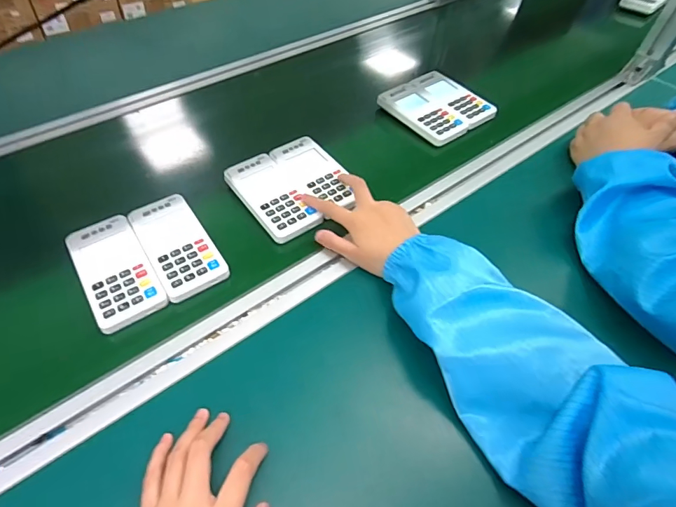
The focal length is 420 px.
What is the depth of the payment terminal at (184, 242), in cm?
48.9
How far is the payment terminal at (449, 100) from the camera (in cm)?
69.7
